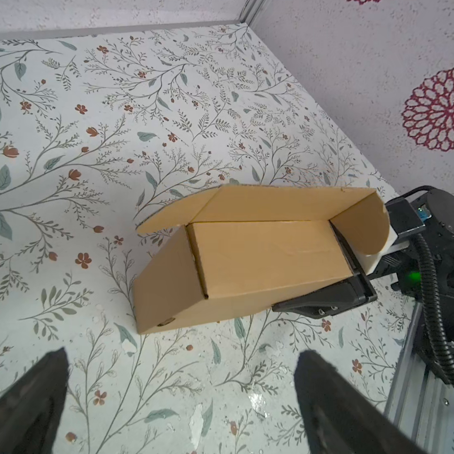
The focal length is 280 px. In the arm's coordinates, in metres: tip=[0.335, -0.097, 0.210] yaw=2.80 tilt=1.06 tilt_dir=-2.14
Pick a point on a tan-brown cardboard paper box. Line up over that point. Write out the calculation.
Tan-brown cardboard paper box: pixel (259, 261)
Where the gripper would land: (101, 380)
Gap right in the image ≈ 0.078 m
Gap up in the image ≈ 0.064 m
Image right, in the arm's axes = (cos(yaw), sin(yaw)) = (cos(2.80), sin(2.80)) = (-0.942, 0.335)
Image up, in the arm's axes = (-sin(yaw), cos(yaw)) = (-0.335, -0.942)
Move = gap right × image right + gap up × image up = 0.078 × (-0.942, 0.335) + 0.064 × (-0.335, -0.942) = (-0.095, -0.034) m
Goal = tip + move = (0.335, -0.097) + (-0.095, -0.034) = (0.240, -0.131) m
Length of the move = √((-0.095)² + (-0.034)²) = 0.101 m
Lined up before the move (within 0.02 m)? 0.101 ≥ 0.02, so no
